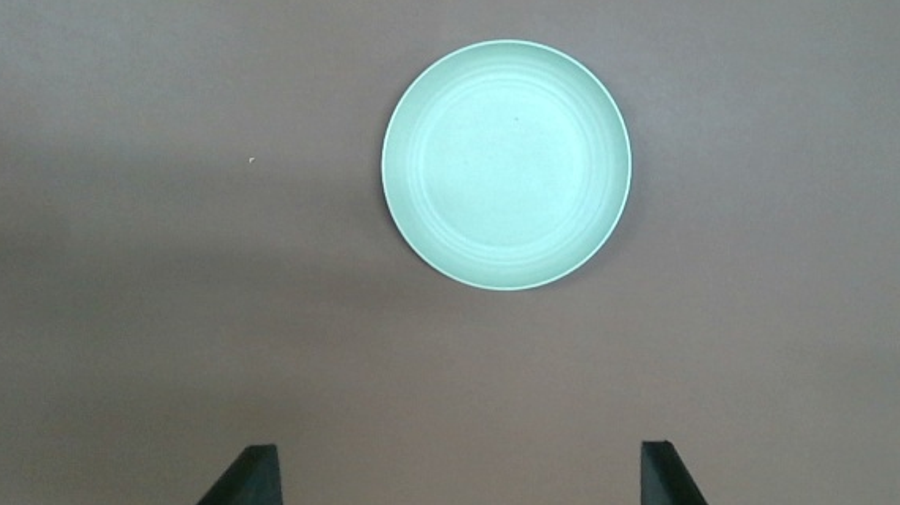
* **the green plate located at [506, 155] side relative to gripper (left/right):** Right.
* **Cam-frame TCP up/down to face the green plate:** Up.
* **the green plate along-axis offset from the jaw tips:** 416 millimeters.
